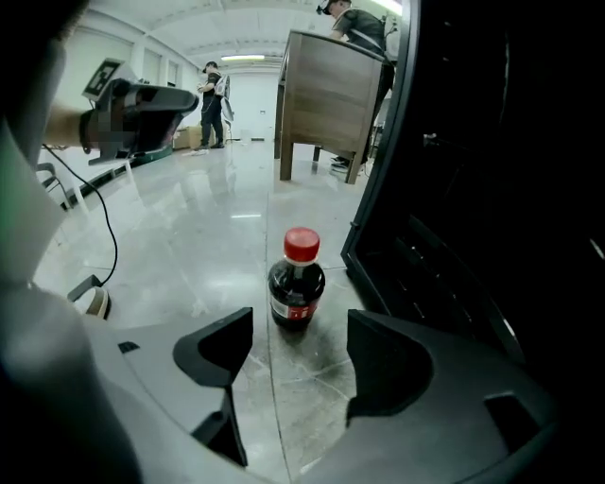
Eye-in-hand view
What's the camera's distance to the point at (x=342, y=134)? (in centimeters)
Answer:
~63.2 cm
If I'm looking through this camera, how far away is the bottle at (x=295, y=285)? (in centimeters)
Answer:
~14.9 cm
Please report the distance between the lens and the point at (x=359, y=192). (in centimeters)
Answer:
~74.7 cm
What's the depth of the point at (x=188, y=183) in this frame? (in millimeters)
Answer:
~636 mm
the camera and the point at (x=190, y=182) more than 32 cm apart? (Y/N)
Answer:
Y
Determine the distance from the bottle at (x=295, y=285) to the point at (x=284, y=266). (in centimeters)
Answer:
~2.4 cm
